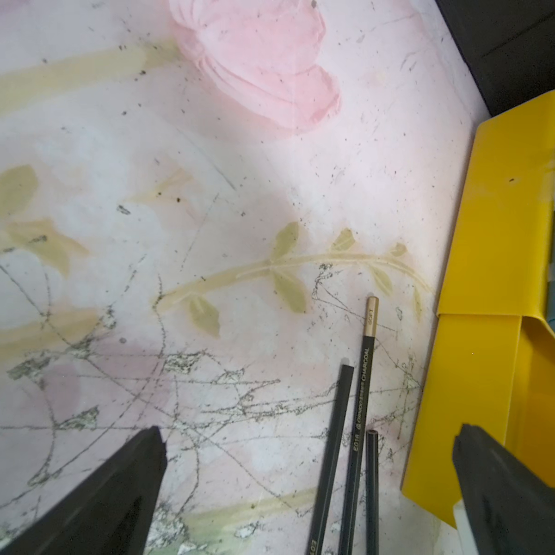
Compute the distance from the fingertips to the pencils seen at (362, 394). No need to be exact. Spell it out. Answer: Eleven centimetres
